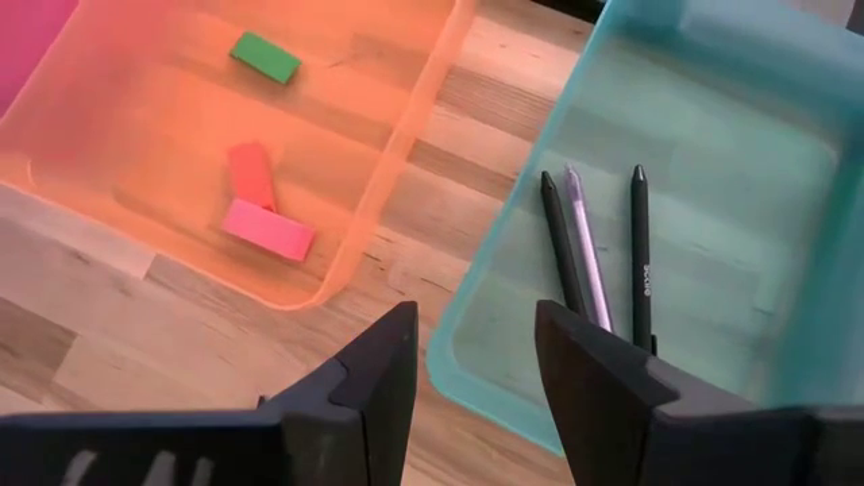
How far is the orange bin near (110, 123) in front of your fingers, counting only the direction they point?
About 201 millimetres.
Where does the green eraser sit laterally compared with the fingertips?
Left: 126 millimetres.
How far past the fingertips, in the pointing direction, is the green eraser?
About 216 millimetres.
